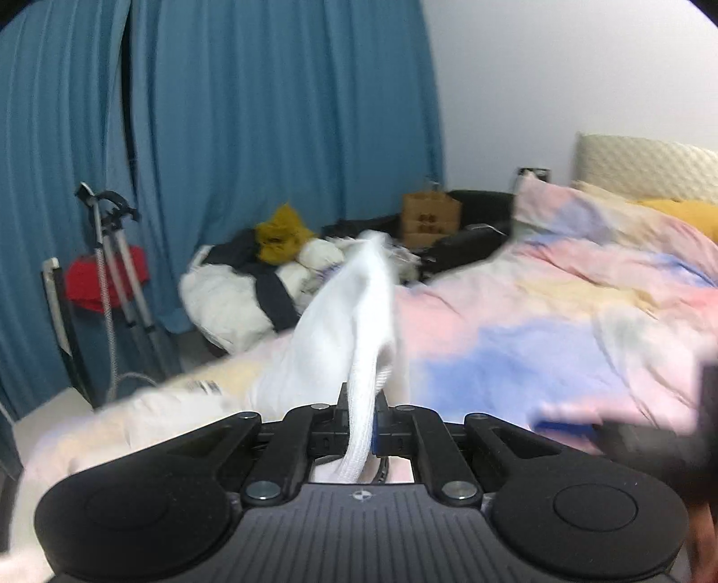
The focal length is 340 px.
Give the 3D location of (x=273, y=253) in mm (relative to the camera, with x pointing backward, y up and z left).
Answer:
(-1229, 228, 348)

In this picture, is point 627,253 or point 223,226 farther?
point 223,226

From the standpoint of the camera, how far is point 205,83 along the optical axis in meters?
1.140

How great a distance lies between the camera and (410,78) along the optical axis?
1679mm

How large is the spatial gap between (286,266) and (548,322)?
92.0 cm

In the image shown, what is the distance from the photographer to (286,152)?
1.489 metres

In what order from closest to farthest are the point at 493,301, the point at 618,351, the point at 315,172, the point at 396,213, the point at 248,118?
the point at 618,351
the point at 493,301
the point at 248,118
the point at 315,172
the point at 396,213

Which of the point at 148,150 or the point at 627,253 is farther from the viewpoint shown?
the point at 148,150

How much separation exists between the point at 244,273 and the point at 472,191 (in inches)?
51.73

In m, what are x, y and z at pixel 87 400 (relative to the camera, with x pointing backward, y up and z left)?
(-0.856, -0.310, 0.988)

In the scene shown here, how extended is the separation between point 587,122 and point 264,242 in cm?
156.3

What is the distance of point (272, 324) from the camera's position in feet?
3.548

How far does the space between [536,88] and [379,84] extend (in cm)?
87.5

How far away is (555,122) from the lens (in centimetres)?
125.0

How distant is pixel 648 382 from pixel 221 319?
1163 mm

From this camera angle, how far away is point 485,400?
457mm

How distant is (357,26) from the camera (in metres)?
1.385

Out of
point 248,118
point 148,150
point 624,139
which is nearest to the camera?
point 624,139

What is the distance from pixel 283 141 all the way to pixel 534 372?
1.512 m

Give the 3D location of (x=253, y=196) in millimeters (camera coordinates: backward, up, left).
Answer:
(-1469, 558, 533)

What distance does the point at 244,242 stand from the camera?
4.298 feet

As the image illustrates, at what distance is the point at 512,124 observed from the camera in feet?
4.800

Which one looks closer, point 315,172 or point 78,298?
point 78,298
